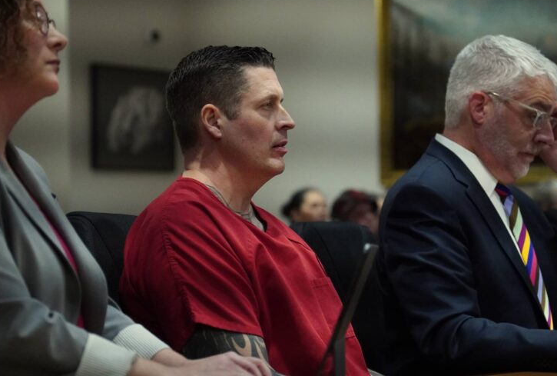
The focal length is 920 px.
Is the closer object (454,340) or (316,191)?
(454,340)

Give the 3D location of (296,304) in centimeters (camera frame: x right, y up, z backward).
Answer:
(4, -28, -225)

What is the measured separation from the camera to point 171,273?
2.09 metres

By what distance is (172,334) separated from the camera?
6.81 ft

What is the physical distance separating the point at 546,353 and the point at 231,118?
101cm

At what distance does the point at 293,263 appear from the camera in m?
2.35

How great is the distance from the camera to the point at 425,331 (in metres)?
2.51

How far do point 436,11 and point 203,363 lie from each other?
20.1 ft

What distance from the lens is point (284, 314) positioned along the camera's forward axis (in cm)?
224

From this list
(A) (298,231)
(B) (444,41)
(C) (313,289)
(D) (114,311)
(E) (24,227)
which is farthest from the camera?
(B) (444,41)

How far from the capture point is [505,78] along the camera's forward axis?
2933 millimetres

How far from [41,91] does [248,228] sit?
756 millimetres

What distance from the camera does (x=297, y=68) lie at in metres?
7.95

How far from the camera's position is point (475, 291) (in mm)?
2583

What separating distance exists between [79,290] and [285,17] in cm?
658

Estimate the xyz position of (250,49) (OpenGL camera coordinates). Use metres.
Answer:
(-0.08, 0.38, -2.53)

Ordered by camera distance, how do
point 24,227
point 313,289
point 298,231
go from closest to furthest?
point 24,227 → point 313,289 → point 298,231

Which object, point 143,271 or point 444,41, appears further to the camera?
point 444,41

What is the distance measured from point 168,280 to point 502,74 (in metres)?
1.41

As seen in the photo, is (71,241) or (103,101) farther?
(103,101)

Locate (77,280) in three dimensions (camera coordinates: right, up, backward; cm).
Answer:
(-37, -17, -170)

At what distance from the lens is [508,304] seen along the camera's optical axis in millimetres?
2651

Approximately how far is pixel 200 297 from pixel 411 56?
224 inches
